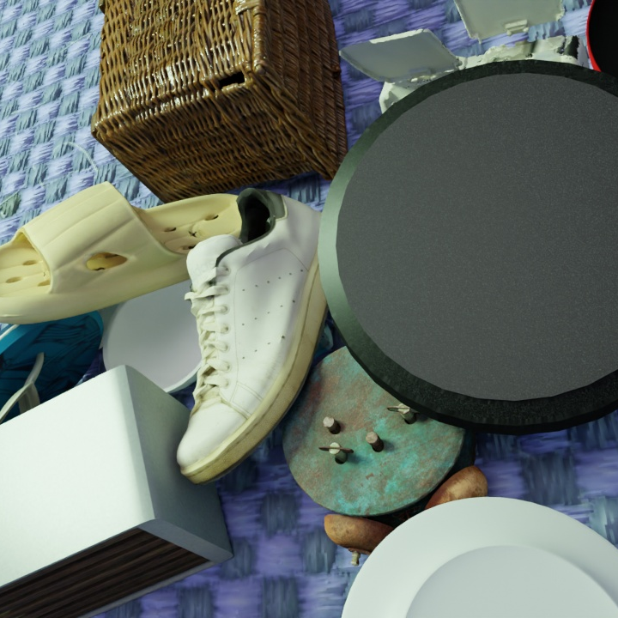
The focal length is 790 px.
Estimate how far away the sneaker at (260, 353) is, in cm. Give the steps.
Edge pixels: (247, 188), (230, 469)
Physical size across the line of sight: about 20.3 cm
Size in pixels = sqrt((247 - 230)^2 + (469 - 188)^2) = 282 px
Distance from the camera = focal length * physical size / size in pixels = 790 * 20.3 / 282 = 56.9 cm
